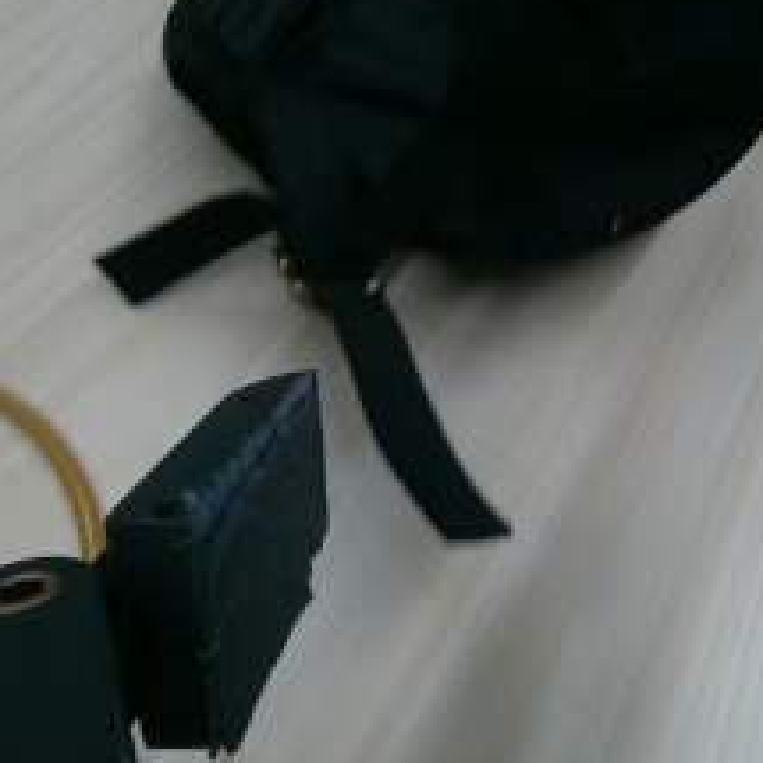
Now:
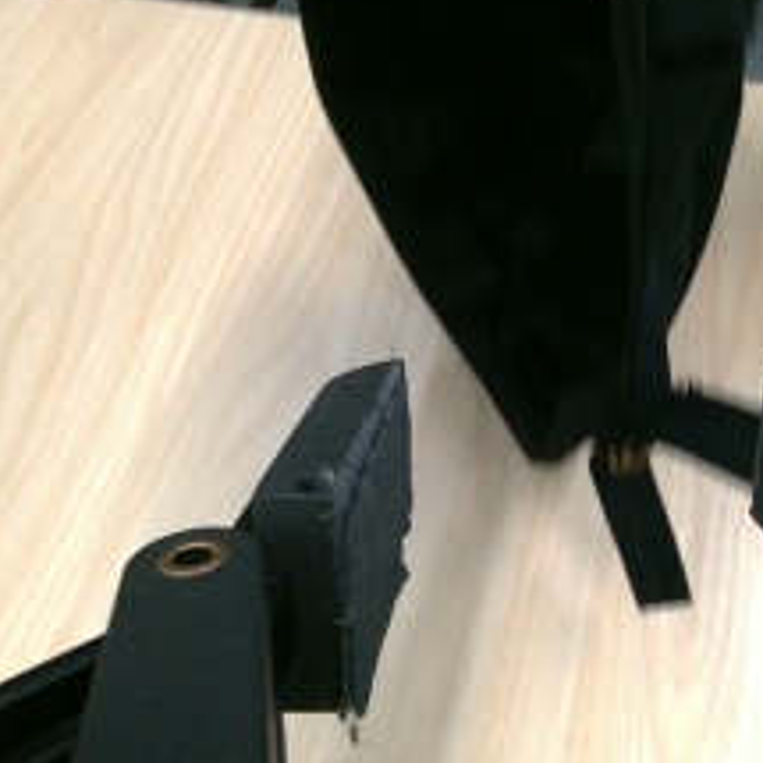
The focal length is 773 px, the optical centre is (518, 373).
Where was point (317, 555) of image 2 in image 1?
on the gripper
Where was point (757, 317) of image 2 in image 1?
out of view
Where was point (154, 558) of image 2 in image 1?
on the gripper
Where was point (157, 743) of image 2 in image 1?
on the gripper
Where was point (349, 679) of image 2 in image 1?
on the gripper
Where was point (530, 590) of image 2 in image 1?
[705, 302]
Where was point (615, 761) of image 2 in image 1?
out of view
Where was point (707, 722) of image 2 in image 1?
out of view
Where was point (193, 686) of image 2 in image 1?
on the gripper
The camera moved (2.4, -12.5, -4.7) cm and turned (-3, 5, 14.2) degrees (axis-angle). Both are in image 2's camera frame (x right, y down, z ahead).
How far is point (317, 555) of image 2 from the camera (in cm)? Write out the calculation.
In image 1: it moves with the camera, so can't triangulate
Depth ≈ 7.2 cm
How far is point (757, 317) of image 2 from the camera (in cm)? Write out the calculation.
In image 1: out of view, so can't triangulate
Depth ≈ 34.8 cm
